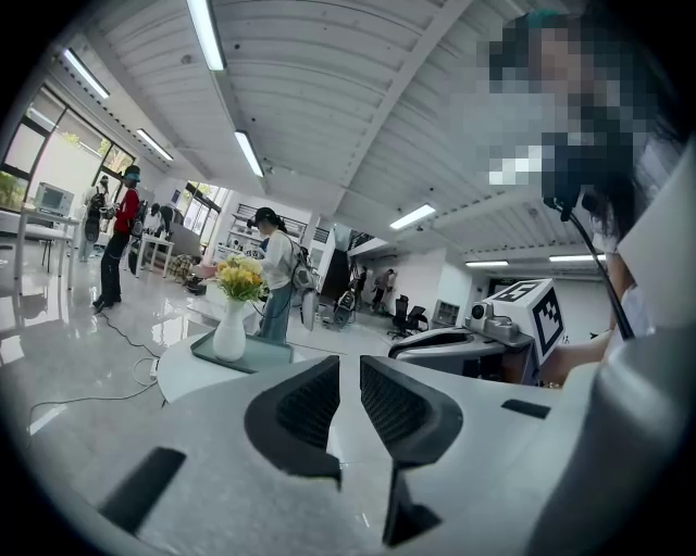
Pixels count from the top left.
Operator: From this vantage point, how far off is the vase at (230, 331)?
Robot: Close to 0.415 m.
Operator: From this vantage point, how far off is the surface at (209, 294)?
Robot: Close to 1.325 m.
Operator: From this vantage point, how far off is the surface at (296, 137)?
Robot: Close to 1.946 m.
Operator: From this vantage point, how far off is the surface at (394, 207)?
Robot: Close to 3.322 m.
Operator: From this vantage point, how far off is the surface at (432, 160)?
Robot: Close to 1.757 m.
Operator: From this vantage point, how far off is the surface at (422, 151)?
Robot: Close to 1.678 m.
